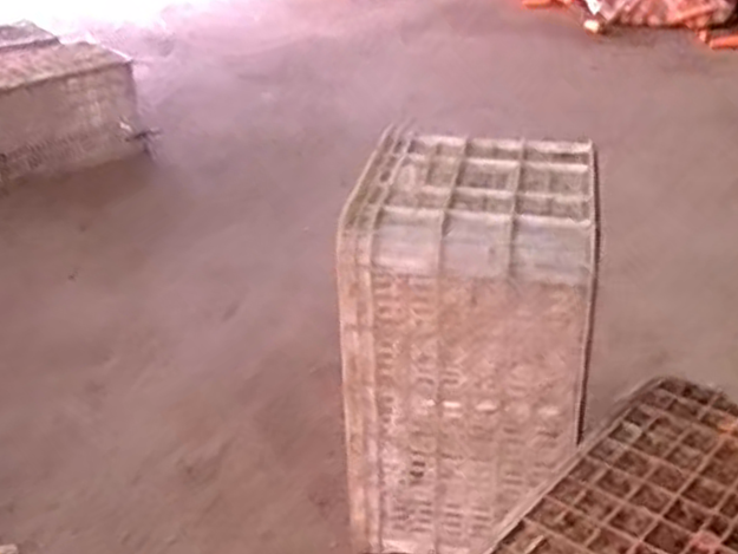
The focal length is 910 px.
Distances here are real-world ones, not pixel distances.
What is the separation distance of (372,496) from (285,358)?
480 millimetres

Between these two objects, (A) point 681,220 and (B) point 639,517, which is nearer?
(B) point 639,517

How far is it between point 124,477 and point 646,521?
2.615 ft

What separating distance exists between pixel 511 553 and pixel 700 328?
3.146 feet

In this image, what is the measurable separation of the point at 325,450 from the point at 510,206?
533 millimetres

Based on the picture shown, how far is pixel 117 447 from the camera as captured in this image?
142.4 centimetres

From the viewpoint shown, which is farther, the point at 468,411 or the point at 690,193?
the point at 690,193

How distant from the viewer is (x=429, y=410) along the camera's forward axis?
43.18 inches

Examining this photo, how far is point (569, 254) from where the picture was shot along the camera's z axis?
970 mm

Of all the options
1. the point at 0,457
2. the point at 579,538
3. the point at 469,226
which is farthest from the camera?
the point at 0,457

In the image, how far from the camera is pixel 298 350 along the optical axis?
1633 millimetres

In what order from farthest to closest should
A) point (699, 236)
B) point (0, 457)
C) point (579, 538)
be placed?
point (699, 236)
point (0, 457)
point (579, 538)

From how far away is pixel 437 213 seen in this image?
3.342 feet

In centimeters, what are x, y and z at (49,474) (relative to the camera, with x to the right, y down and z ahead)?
(-47.8, 29.5, 135.2)

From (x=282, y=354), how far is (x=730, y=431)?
82.3cm

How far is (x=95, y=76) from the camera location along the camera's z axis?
96.40 inches

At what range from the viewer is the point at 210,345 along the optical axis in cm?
164.7

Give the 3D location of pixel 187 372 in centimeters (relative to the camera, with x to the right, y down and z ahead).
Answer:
(-32.1, 16.9, 159.7)

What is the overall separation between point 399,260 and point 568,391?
24.9cm

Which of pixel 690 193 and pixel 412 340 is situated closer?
pixel 412 340

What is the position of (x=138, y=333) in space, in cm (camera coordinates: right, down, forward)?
(-43.0, 10.6, 169.1)

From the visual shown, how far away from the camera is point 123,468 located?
1.38 m

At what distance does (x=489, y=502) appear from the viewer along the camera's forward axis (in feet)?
3.74
